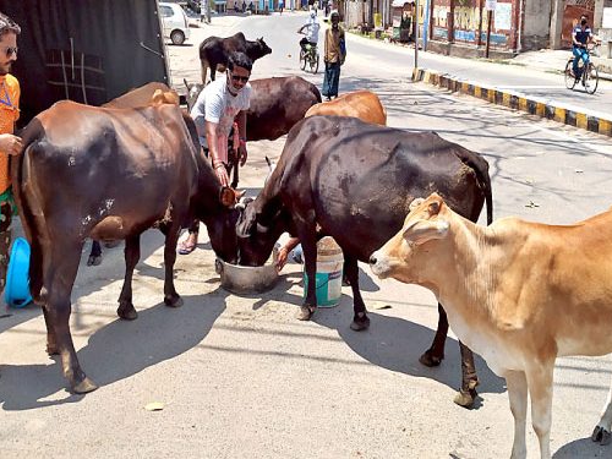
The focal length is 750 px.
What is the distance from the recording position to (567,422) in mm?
3875

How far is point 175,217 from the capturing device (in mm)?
5197

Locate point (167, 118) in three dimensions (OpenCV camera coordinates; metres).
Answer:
(-0.95, -0.76, 5.13)

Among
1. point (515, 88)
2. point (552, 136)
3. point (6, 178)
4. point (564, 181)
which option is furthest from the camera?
point (515, 88)

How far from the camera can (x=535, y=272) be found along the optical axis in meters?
3.09

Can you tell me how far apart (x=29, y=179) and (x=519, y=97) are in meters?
12.5

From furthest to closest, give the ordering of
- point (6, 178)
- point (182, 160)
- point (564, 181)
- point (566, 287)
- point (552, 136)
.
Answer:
point (552, 136) → point (564, 181) → point (182, 160) → point (6, 178) → point (566, 287)

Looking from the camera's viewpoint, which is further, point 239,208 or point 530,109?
point 530,109

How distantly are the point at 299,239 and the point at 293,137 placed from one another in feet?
2.42

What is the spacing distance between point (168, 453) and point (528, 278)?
186 centimetres

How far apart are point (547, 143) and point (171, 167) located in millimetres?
7911

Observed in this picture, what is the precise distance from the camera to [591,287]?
3.11 meters

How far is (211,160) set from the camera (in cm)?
595

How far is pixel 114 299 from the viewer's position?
18.3 ft

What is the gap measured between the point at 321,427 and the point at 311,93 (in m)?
5.96

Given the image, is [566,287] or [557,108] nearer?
[566,287]

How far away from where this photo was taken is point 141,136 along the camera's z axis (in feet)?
15.6

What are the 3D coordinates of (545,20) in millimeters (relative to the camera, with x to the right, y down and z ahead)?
(8197, -7171, 25877)

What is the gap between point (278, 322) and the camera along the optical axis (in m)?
5.18

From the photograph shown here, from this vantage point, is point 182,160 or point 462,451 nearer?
point 462,451

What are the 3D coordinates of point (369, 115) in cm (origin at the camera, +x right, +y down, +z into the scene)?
(60, -109, 720)

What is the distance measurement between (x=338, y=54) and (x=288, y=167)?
11.0 meters

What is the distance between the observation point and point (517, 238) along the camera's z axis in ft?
10.4
